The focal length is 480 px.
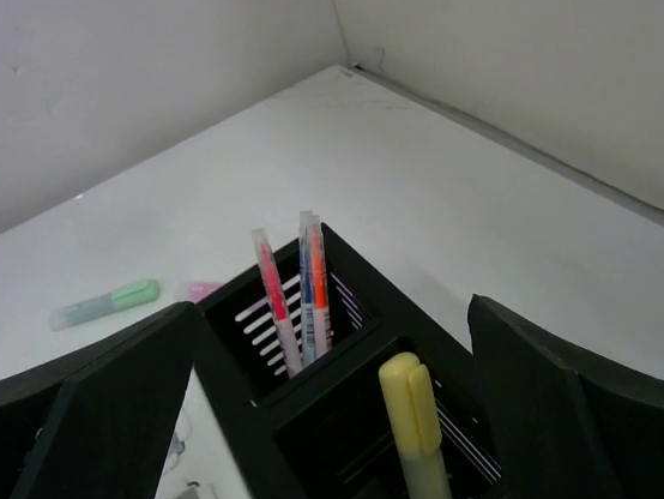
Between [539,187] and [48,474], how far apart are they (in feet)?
1.510

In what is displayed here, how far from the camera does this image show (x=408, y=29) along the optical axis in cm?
61.8

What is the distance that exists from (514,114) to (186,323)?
483 millimetres

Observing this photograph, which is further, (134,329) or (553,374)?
(134,329)

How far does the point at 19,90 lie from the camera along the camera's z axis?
643mm

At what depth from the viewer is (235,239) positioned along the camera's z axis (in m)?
0.525

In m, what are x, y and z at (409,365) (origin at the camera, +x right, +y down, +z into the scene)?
(0.035, 0.053, 0.215)

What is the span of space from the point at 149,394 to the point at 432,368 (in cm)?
13.3

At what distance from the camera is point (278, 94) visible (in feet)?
2.496

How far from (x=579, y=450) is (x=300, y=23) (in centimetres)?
79.9

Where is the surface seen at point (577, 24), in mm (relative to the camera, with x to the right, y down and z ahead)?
(207, -190, 388)

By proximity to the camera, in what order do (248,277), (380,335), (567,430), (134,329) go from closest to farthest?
(567,430) < (134,329) < (380,335) < (248,277)

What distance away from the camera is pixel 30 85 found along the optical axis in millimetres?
646

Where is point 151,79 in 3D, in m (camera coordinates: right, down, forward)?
(-0.267, -0.251, 0.707)

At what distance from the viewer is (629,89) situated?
37.4 centimetres

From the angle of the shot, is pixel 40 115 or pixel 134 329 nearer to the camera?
pixel 134 329

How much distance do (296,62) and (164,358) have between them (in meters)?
0.749

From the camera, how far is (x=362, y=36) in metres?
0.737

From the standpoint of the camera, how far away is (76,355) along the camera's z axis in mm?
100

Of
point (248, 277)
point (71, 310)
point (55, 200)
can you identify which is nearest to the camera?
point (248, 277)

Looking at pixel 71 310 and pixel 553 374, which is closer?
pixel 553 374

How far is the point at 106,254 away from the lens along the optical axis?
570 millimetres

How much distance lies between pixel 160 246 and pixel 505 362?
502 millimetres
